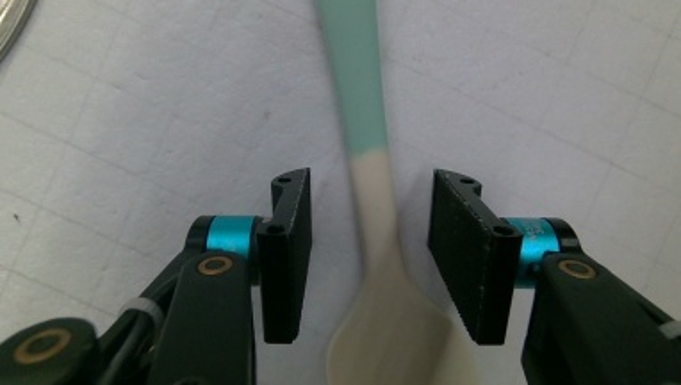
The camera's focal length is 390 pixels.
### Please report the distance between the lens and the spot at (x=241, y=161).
4.3in

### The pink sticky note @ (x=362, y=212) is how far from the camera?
pink sticky note not visible

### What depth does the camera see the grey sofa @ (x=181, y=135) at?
no grey sofa in this image

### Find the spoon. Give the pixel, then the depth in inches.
(x=353, y=59), 4.2in

